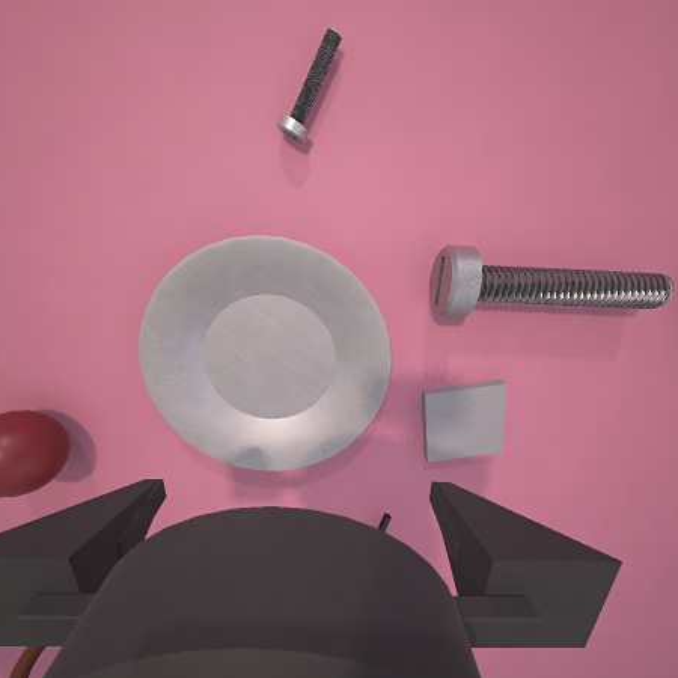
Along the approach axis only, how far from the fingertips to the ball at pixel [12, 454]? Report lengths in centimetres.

6 cm

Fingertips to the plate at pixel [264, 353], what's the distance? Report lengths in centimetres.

10 cm

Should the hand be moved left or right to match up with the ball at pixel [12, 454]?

Left

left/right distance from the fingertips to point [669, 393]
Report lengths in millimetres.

Right 245 mm

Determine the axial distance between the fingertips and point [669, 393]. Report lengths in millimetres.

110 mm

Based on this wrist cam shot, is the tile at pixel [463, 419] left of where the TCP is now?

No

